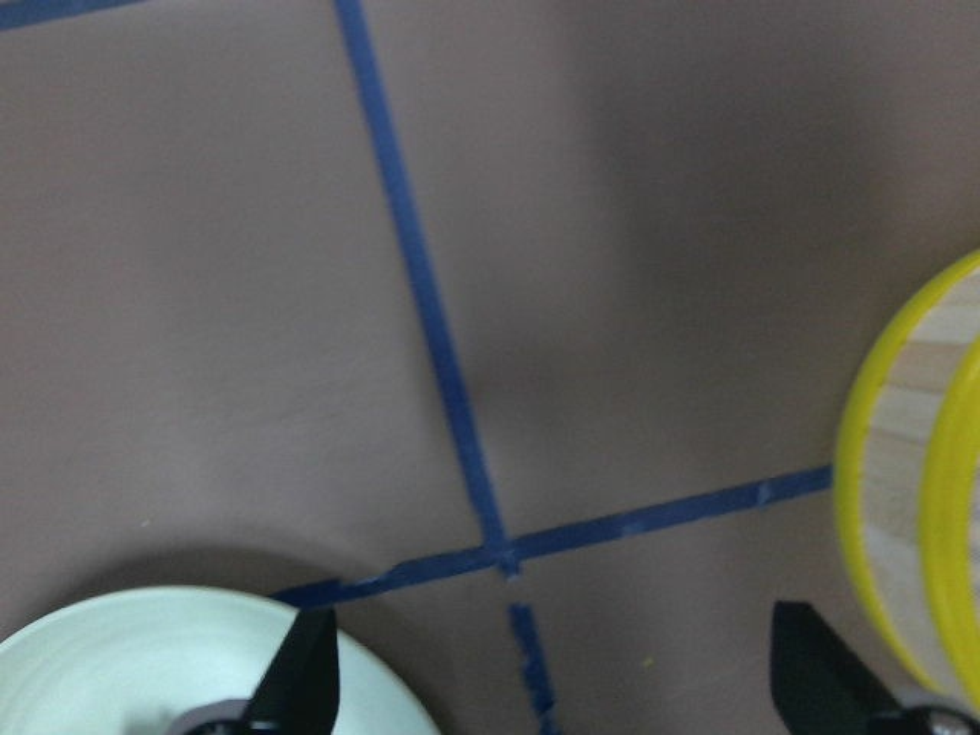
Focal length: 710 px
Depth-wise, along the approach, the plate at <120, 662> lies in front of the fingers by 3.9 inches.
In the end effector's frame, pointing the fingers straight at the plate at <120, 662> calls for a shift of 6.1 inches left and 2.6 inches down.
